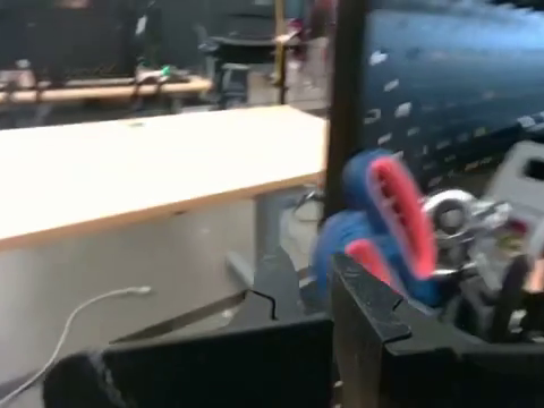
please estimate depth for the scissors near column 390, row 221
Approx. 16.6 cm
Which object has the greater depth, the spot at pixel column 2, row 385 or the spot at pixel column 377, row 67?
The spot at pixel column 2, row 385
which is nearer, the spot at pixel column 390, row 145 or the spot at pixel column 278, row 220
The spot at pixel column 390, row 145
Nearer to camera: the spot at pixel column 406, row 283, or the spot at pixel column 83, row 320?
The spot at pixel column 406, row 283
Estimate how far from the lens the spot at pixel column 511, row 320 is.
Approx. 19.8 cm
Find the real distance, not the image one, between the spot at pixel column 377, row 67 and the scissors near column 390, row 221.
Approx. 6.8 cm
